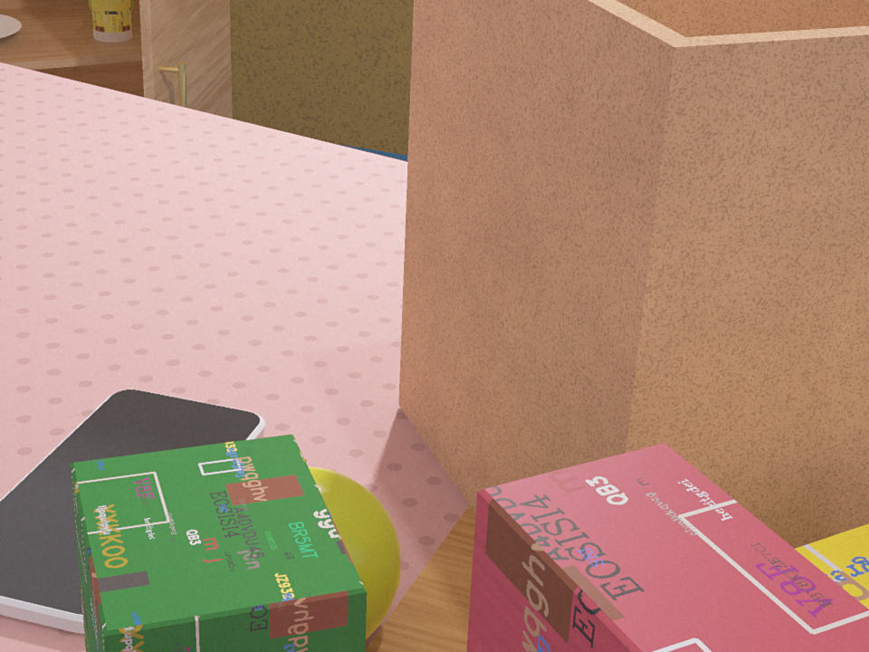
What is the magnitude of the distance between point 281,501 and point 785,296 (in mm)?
174

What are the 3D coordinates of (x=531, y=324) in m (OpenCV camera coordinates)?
(0.034, 0.000, 0.494)

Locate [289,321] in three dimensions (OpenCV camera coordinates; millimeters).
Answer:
(-73, -3, 719)

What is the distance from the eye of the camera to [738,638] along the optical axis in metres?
0.199

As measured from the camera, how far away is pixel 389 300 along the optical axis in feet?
2.449

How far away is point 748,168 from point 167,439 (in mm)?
291

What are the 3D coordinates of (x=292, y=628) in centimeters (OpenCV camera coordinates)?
(-3.2, 6.8, 32.2)

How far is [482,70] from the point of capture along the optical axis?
507mm

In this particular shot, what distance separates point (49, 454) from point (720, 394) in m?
0.286

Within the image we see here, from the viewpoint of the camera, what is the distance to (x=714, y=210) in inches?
16.16

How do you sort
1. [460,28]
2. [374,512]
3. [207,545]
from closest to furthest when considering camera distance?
1. [207,545]
2. [374,512]
3. [460,28]

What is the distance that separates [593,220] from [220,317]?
322 mm

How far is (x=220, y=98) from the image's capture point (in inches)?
87.13

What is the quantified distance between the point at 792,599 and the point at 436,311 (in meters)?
0.382

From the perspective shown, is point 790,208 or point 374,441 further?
point 374,441

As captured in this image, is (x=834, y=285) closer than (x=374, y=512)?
Yes

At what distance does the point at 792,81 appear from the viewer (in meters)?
0.400

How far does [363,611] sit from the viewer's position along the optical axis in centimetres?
32.6

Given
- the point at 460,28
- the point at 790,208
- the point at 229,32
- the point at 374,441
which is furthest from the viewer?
the point at 229,32

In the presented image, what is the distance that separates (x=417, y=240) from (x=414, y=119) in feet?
0.165

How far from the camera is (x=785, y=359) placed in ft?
1.461

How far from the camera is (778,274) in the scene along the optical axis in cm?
43.0
